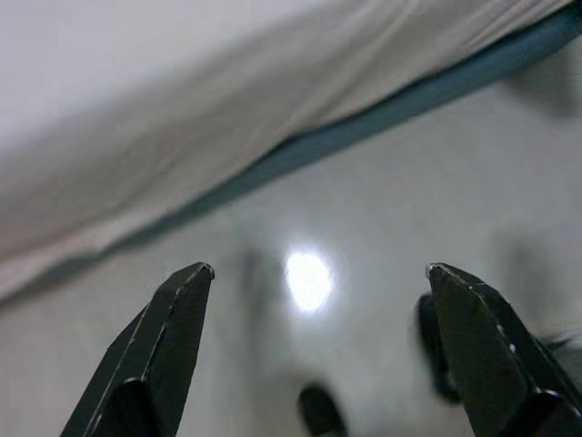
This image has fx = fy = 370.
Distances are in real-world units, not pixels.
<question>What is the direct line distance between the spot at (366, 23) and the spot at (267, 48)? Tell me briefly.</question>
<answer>It comes to 3.3 inches.</answer>
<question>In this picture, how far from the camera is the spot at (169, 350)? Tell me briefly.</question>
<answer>Maybe 3.0 inches.</answer>
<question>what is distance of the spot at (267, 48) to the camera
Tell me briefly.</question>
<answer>It's roughly 10.9 inches from the lens.</answer>
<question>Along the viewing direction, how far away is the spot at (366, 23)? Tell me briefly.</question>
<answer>Estimated at 11.6 inches.</answer>
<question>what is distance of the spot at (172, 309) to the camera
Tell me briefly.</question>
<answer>I'd say 3.2 inches.</answer>
